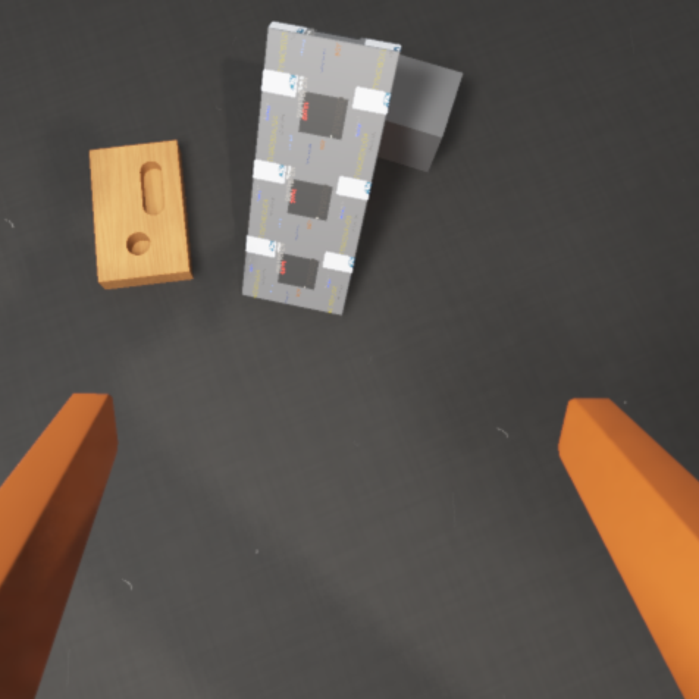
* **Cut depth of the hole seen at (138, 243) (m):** 0.016
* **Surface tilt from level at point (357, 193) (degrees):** 51
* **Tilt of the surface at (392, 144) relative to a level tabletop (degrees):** 90
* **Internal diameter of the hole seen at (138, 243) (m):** 0.017
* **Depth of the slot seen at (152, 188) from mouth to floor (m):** 0.012
